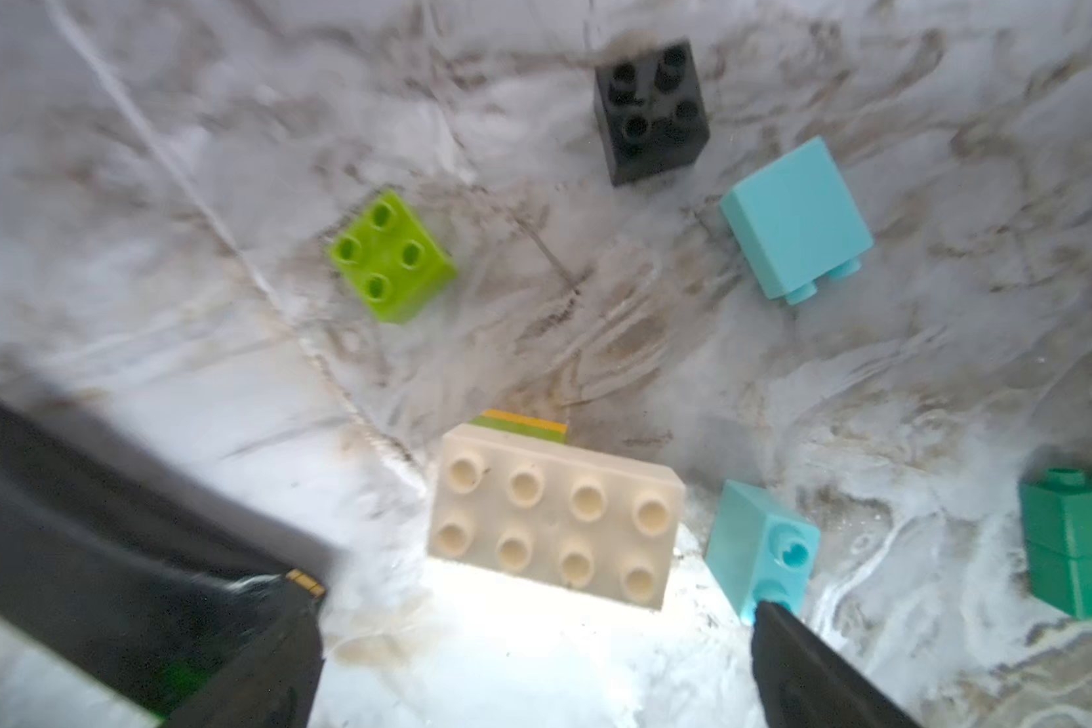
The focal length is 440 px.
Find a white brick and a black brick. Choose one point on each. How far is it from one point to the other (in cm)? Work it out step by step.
White brick: pixel (551, 523), depth ≈ 11.3 cm
Black brick: pixel (650, 111), depth ≈ 14.5 cm
Difference in the image plane ≈ 12.1 cm
Depth difference = 14.5 − 11.3 = 3.2 cm
Distance = √(difference in the image plane² + depth difference²) = √(12.1² + 3.2²) = 12.5 cm
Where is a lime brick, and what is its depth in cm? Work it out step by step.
Pixel: (393, 255)
Edge pixels: (355, 291), (426, 229)
Span in pixels = √((426 − 355)² + (291 − 229)²) = 94 px
Actual span ≈ 3.2 cm
Depth = focal length × actual span / span in pixels = 440 × 3.2 / 94 = 15.0 cm
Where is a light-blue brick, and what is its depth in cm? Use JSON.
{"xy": [759, 548], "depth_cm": 12.9}
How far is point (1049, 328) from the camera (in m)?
0.155
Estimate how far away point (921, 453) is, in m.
0.160
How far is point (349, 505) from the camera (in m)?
0.180
